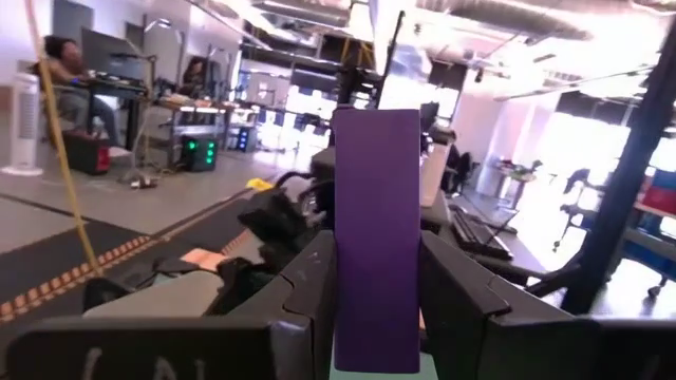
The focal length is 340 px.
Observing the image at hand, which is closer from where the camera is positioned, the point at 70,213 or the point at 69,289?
the point at 69,289

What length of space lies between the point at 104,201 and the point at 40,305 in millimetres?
1553

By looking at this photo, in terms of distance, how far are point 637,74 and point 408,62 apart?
15.620 feet

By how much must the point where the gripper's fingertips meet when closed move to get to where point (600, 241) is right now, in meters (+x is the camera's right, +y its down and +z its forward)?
(0.383, 0.054, 0.402)

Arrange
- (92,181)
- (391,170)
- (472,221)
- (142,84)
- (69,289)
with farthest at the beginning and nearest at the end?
(142,84) > (92,181) > (69,289) > (472,221) > (391,170)

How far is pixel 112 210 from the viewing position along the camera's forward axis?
2.82m

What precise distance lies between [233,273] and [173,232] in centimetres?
266.1

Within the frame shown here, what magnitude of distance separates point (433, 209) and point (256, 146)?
4647mm

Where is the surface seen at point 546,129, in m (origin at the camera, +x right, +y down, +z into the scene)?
(2.890, -0.898, 4.763)

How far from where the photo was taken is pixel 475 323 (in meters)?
0.06

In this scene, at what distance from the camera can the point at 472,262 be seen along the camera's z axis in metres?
0.08

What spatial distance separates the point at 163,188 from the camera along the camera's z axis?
141.16 inches

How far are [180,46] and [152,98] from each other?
3.454ft

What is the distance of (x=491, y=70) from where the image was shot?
4.89m

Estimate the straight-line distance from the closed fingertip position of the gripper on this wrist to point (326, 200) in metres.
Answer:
0.27

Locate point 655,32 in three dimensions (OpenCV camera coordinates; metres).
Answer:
(3.086, -1.581, 3.327)

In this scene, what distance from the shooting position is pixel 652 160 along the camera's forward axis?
48.3cm

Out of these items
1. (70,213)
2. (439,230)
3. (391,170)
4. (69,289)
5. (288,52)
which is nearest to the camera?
(391,170)

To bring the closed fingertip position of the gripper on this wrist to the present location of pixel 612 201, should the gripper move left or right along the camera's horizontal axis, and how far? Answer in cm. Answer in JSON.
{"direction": "right", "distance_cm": 39.3}

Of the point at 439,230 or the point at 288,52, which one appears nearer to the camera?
the point at 439,230

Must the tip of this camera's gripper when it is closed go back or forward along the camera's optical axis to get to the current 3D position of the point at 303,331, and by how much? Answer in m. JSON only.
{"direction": "back", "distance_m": 0.054}

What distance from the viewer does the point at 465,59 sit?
16.225 ft

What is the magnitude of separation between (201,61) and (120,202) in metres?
2.67

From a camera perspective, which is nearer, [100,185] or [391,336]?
[391,336]

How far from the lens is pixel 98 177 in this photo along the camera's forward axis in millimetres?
3450

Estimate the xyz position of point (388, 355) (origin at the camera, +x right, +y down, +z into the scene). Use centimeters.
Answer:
(1.4, 4.7, 9.8)

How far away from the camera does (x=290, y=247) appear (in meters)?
0.34
